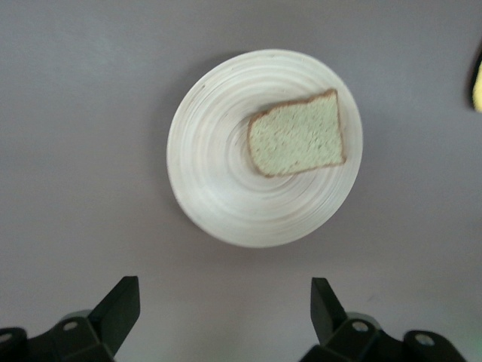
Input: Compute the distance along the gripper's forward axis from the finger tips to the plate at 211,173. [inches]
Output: 11.7
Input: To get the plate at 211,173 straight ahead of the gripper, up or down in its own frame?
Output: up
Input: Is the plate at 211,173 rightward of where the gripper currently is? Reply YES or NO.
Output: NO
